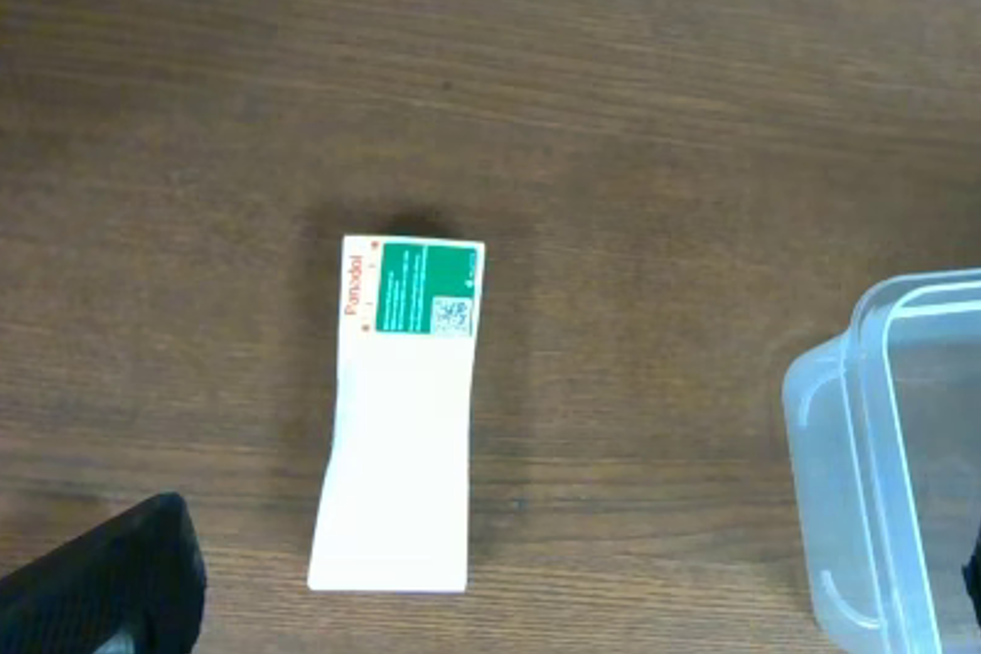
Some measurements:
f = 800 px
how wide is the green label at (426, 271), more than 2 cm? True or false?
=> true
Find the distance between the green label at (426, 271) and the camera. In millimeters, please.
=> roughly 287 mm
